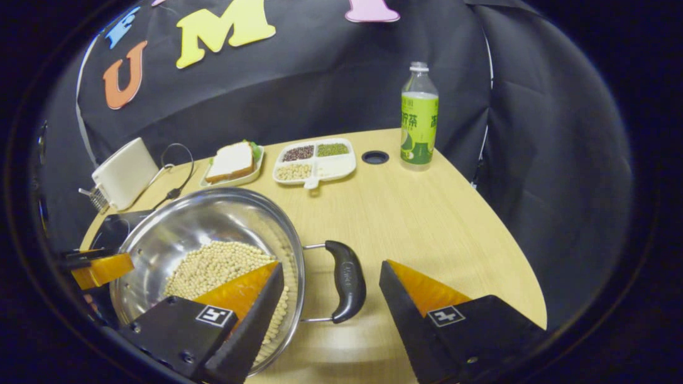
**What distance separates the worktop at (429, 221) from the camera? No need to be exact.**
Somewhere near 0.26 m.

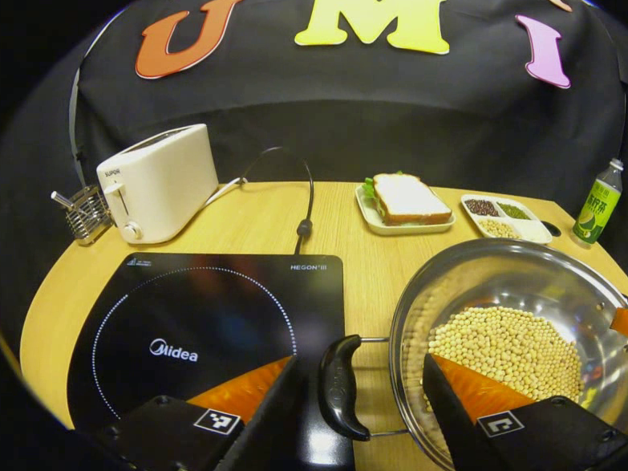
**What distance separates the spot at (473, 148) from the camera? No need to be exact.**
Somewhere near 0.49 m.

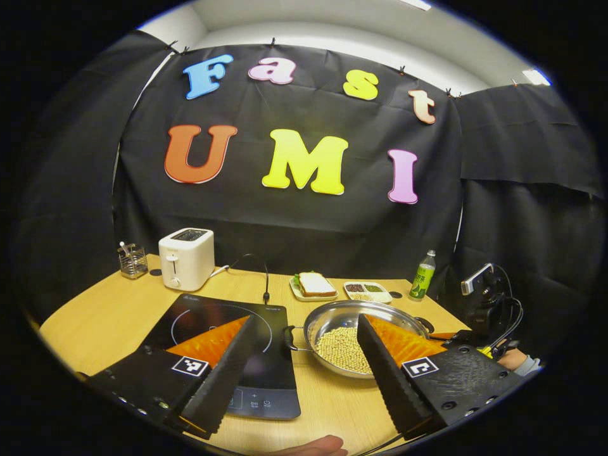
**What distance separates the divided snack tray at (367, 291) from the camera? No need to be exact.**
Somewhere near 0.62 m.

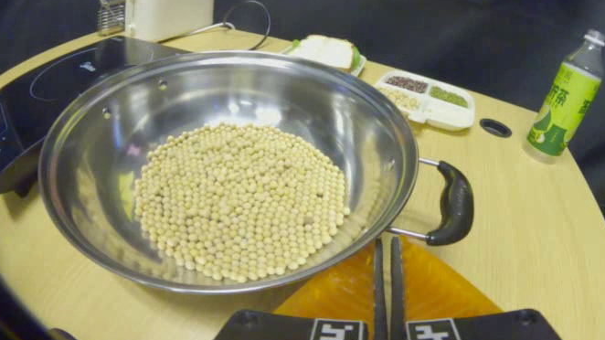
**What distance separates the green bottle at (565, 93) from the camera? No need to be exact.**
Somewhere near 0.24 m.

